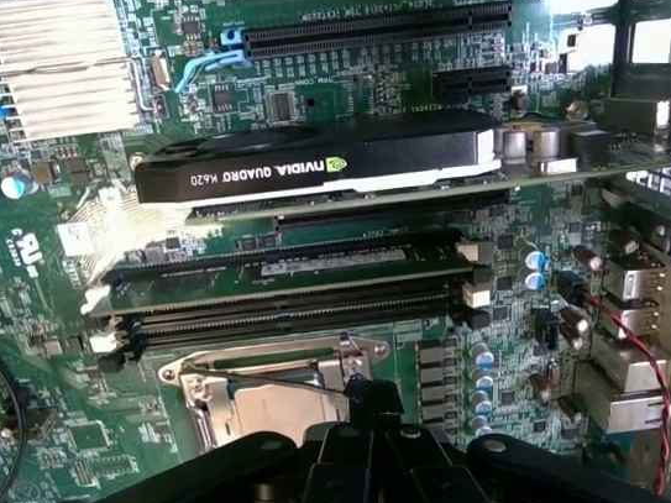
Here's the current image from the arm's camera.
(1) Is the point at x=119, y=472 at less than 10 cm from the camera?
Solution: no
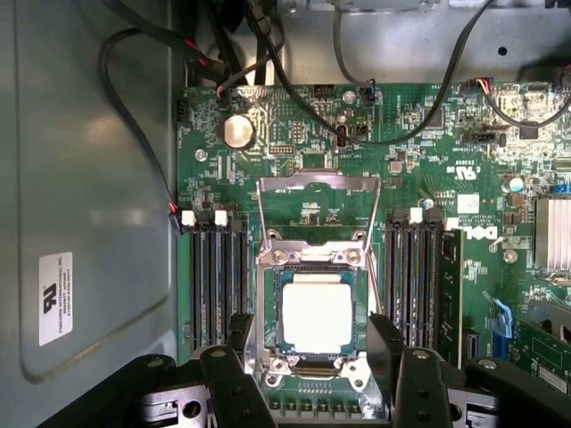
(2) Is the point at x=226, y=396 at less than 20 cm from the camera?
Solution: yes
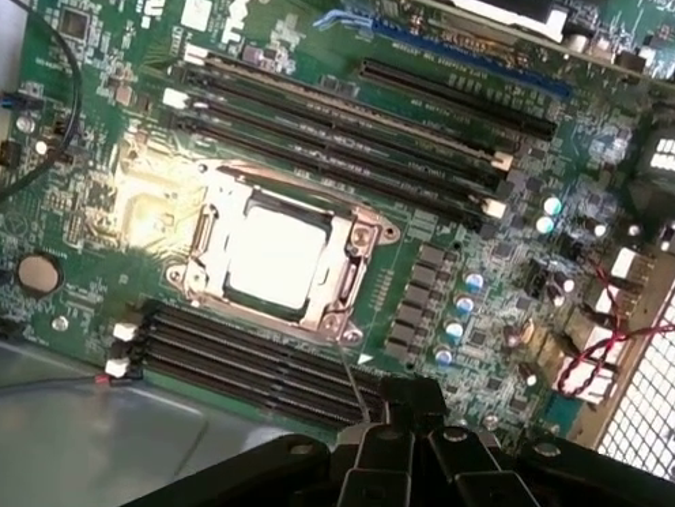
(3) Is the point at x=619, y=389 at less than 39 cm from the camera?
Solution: yes
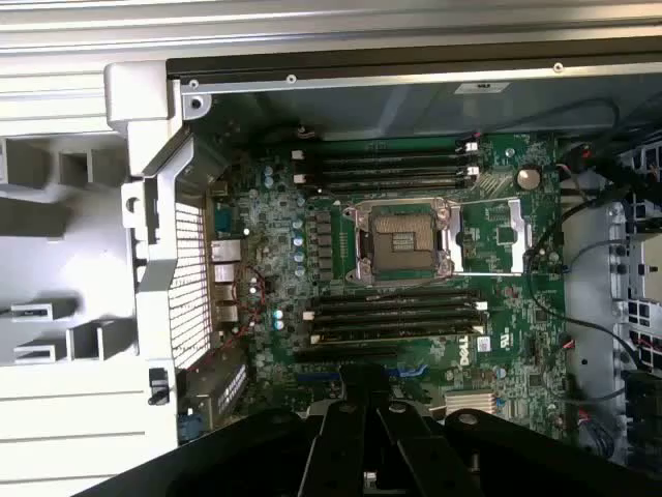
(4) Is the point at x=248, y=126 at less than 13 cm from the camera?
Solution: no
